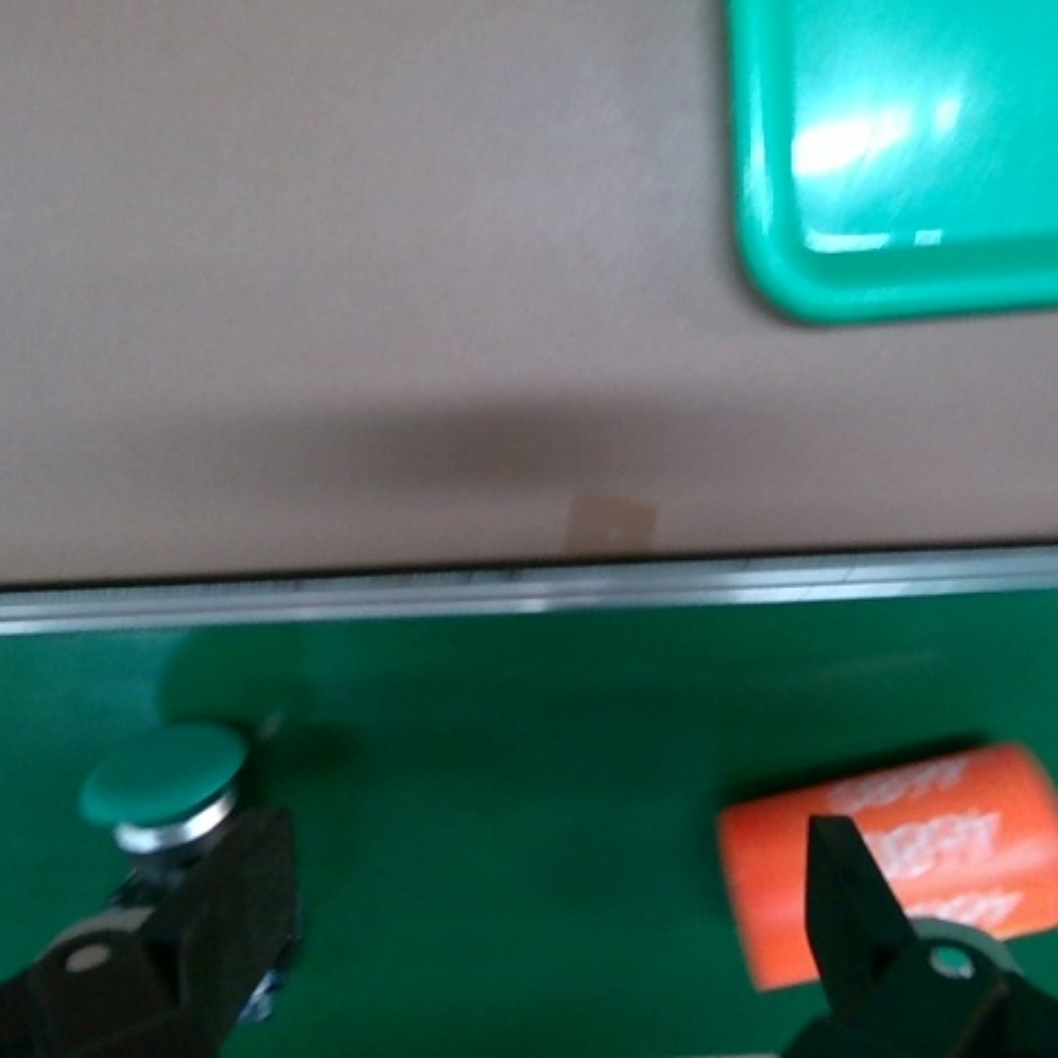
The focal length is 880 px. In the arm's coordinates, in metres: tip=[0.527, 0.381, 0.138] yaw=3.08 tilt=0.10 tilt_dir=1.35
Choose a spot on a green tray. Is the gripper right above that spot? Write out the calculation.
Green tray: at (995, 141)
Where the gripper would land: (576, 684)
Gap right in the image ~ 0.129 m
Gap up in the image ~ 0.150 m
Image right, in the arm's axes = (cos(yaw), sin(yaw)) = (cos(3.08), sin(3.08)) = (-0.998, 0.062)
Image up, in the arm's axes = (-sin(yaw), cos(yaw)) = (-0.062, -0.998)
Move = gap right * image right + gap up * image up = 0.129 * (-0.998, 0.062) + 0.150 * (-0.062, -0.998) = (-0.138, -0.142) m
Goal = tip + move = (0.527, 0.381) + (-0.138, -0.142) = (0.389, 0.239) m
Distance to move = sqrt((-0.138)**2 + (-0.142)**2) = 0.198 m
Lined up (within 0.02 m)? 0.198 >= 0.02, so no
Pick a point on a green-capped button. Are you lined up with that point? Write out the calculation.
Green-capped button: at (166, 774)
Where the gripper would land: (576, 684)
Gap right in the image ~ -0.106 m
Gap up in the image ~ -0.018 m
Image right, in the arm's axes = (cos(yaw), sin(yaw)) = (cos(3.08), sin(3.08)) = (-0.998, 0.062)
Image up, in the arm's axes = (-sin(yaw), cos(yaw)) = (-0.062, -0.998)
Move = gap right * image right + gap up * image up = -0.106 * (-0.998, 0.062) + (-0.018) * (-0.062, -0.998) = (0.107, 0.011) m
Goal = tip + move = (0.527, 0.381) + (0.107, 0.011) = (0.634, 0.392) m
Distance to move = sqrt(0.107**2 + 0.011**2) = 0.108 m
Lined up (within 0.02 m)? 0.108 >= 0.02, so no
